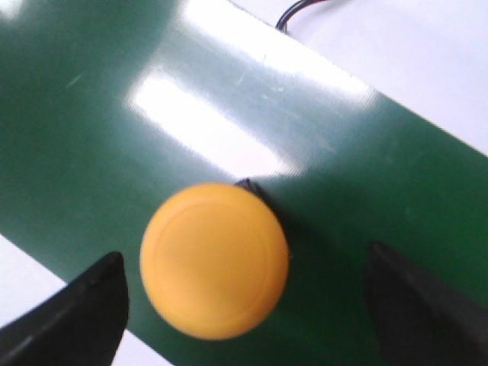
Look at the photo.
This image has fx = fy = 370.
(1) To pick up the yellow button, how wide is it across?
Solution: 1.6 inches
